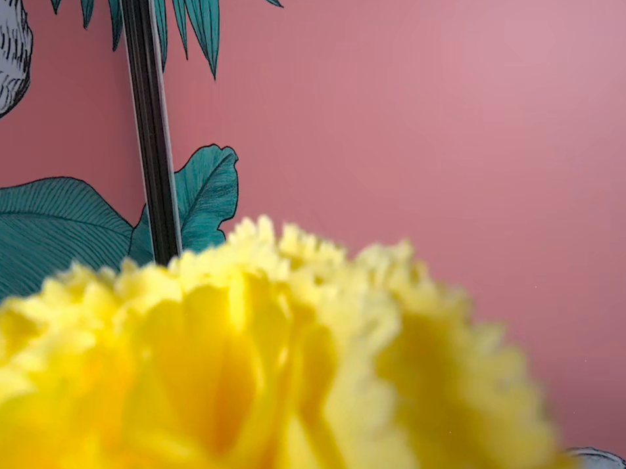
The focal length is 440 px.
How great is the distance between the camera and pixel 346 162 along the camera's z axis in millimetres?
523

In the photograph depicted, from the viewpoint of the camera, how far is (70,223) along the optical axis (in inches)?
23.87

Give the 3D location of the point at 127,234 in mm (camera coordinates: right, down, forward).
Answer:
(-302, 0, 686)

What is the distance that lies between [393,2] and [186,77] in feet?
1.079

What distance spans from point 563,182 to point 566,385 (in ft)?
0.577

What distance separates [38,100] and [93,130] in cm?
8.3

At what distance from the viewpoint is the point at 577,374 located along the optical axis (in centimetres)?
42.8

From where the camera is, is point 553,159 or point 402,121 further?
point 402,121

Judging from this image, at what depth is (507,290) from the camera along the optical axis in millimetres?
450

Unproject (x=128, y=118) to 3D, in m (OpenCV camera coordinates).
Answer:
(-0.294, -0.171, 0.669)

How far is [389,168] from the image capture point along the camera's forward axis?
1.621 feet

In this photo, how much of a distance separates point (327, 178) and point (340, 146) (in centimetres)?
4.0

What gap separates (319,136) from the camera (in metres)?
0.537

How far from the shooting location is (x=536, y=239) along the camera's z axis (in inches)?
16.78

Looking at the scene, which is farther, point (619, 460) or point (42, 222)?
point (42, 222)

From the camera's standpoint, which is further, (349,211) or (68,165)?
(68,165)

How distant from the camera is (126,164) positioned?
0.673 meters
